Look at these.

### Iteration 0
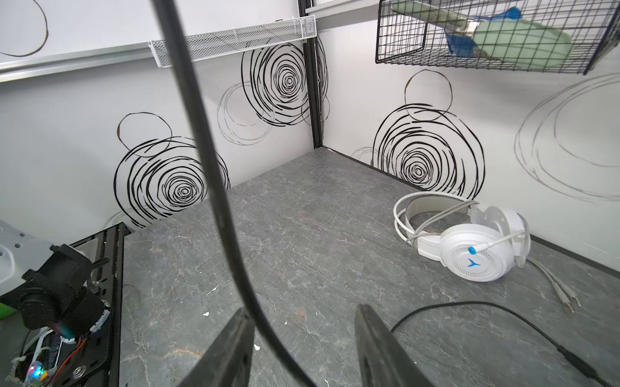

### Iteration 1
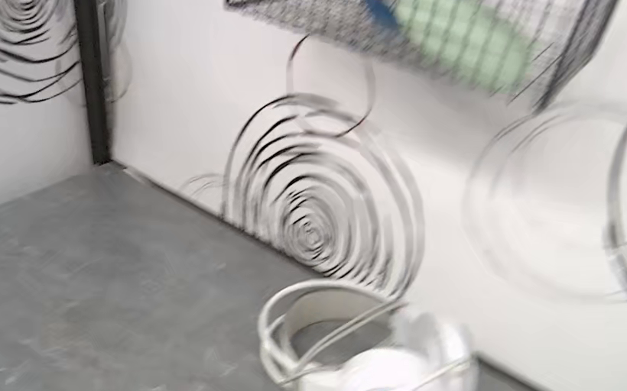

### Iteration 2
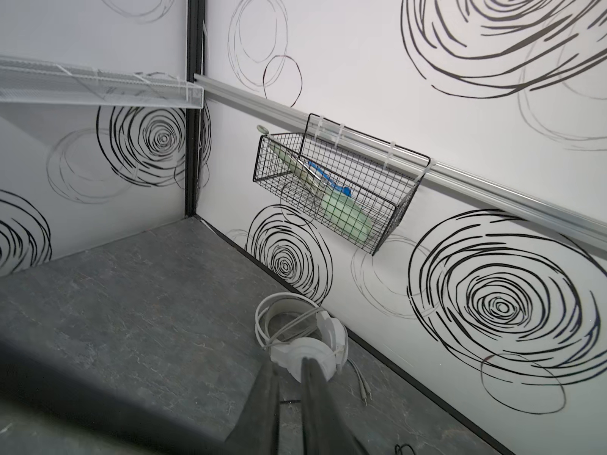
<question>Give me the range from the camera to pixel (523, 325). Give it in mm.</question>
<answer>483 mm.</answer>
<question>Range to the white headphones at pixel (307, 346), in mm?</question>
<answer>477 mm.</answer>
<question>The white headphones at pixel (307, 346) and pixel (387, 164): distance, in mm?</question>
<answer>354 mm.</answer>
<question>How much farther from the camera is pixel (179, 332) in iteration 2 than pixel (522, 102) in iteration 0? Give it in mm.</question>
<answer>127 mm.</answer>
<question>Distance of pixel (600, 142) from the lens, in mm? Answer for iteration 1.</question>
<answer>519 mm.</answer>
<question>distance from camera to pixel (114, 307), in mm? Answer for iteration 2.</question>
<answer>531 mm.</answer>
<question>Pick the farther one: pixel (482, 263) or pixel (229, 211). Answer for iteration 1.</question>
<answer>Pixel (229, 211).</answer>
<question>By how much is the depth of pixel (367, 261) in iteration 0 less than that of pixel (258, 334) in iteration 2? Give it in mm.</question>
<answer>135 mm.</answer>
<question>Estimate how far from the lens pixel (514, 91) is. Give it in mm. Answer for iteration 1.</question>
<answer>372 mm.</answer>
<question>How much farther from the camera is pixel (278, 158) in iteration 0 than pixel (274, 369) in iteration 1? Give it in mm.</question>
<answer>357 mm.</answer>
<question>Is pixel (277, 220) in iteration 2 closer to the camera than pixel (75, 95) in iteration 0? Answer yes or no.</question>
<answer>No.</answer>
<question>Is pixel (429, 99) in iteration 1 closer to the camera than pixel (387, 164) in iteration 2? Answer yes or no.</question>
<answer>No.</answer>
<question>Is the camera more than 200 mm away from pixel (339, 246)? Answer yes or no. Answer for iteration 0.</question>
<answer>Yes.</answer>
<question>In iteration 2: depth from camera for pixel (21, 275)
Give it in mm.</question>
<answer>527 mm.</answer>
